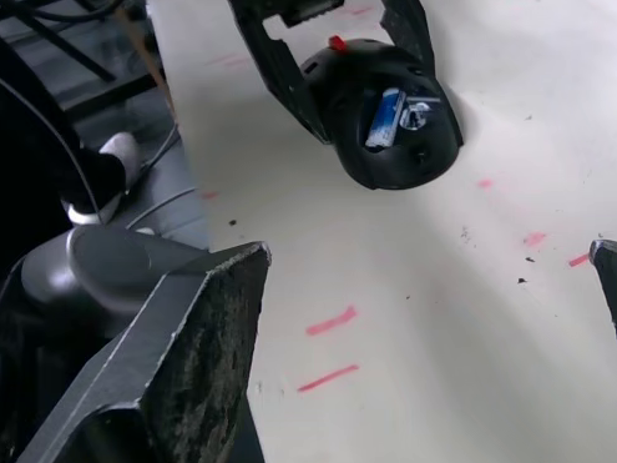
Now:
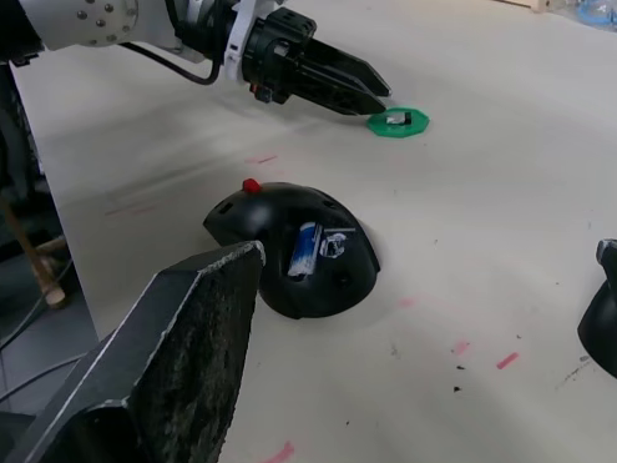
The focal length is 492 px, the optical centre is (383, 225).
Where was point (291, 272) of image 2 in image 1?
[368, 143]
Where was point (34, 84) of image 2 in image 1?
out of view
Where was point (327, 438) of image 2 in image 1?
[386, 308]
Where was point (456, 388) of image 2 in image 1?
[521, 280]
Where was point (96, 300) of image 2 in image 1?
[195, 151]
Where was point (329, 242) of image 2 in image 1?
[411, 112]
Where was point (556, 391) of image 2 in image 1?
out of view
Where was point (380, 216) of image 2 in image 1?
[474, 84]
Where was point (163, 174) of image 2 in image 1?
hidden
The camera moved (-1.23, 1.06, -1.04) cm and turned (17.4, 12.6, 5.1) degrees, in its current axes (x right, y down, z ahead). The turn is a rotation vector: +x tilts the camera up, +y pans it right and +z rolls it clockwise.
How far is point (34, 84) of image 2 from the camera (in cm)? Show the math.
In image 1: out of view, so can't triangulate
Depth ≈ 50.0 cm
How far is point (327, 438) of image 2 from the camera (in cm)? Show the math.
In image 1: (386, 308)
Lens distortion: small
With the camera's turn undone = (386, 308) rotated by (-17.4, -12.6, -5.1) degrees = (286, 484)
Disparity in y = 484 − 438 = 46 px
Pixels from centre = 484 − 225 = 259 px
Depth = (focal length × move down − pixels from centre × move ahead) / disparity = (492 × 1.06 − 259 × (-1.04)) / 46 = (521.52 − (-269.36)) / 46 = 790.88 / 46 = 17.2 cm
